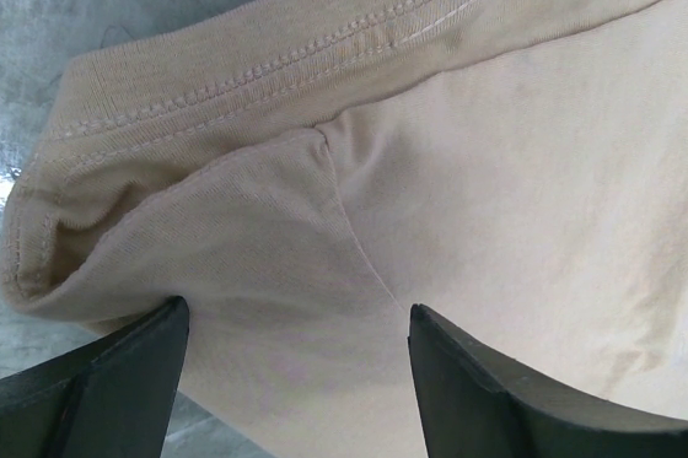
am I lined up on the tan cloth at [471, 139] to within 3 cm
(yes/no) no
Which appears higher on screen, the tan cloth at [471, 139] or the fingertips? the tan cloth at [471, 139]
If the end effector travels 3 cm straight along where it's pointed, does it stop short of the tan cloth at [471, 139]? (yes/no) yes
